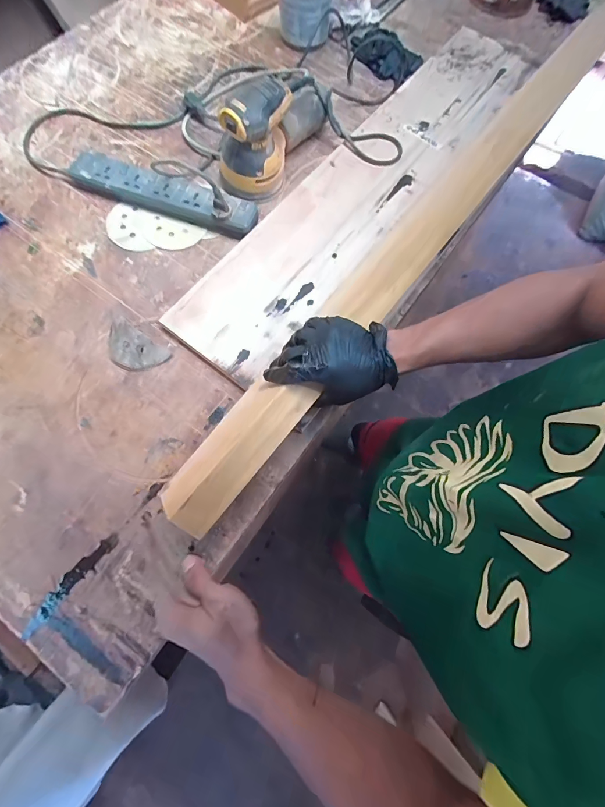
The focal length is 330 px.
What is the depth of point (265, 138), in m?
0.547
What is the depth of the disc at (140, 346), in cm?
52.4
